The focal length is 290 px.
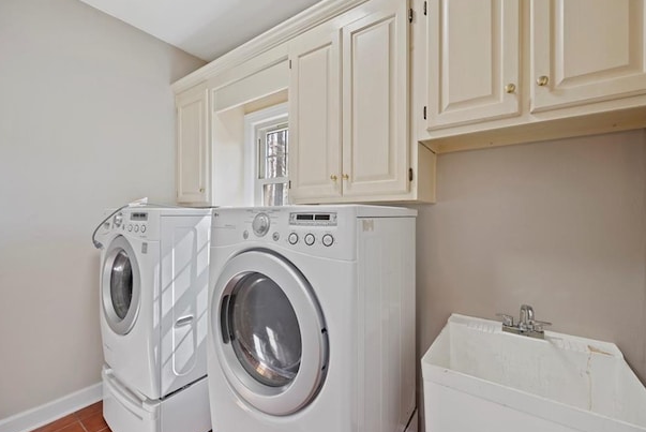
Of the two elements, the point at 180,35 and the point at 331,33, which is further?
the point at 180,35

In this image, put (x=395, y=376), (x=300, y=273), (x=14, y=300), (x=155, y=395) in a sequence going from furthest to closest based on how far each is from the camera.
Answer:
(x=14, y=300)
(x=155, y=395)
(x=395, y=376)
(x=300, y=273)

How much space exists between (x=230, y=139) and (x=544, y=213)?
2.13m

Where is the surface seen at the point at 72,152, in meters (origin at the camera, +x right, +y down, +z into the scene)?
(-1.64, -0.41, 1.96)

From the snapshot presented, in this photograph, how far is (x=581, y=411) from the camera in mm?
735

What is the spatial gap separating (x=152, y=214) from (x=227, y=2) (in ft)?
4.69

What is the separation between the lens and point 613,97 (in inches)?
33.4

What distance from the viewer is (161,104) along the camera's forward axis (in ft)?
7.92

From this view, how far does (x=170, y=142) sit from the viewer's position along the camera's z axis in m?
2.47

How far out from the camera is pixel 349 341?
91cm

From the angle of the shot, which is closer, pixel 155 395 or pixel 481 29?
pixel 481 29

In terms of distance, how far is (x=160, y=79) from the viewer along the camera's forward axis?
7.89 feet

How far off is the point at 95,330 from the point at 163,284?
1.07 meters

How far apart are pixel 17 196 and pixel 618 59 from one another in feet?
9.22

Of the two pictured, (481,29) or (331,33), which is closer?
(481,29)

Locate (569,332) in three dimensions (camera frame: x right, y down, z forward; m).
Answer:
(1.02, 0.49, 1.18)

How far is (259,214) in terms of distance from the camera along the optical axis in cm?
112

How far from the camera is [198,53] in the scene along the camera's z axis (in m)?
2.56

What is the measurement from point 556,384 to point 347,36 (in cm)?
175

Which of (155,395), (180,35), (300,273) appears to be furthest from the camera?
(180,35)

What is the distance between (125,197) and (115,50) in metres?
1.05

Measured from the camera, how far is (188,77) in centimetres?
233

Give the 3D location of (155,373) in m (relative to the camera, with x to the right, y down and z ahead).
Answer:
(-0.81, 0.77, 1.44)
